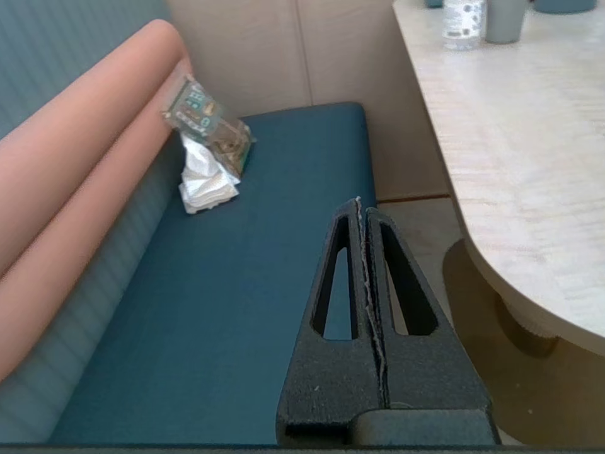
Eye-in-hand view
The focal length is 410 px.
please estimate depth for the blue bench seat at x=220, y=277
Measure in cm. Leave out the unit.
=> 87.5
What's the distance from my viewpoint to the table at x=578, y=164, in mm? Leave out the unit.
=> 446
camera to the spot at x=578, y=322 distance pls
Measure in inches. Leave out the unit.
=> 11.7
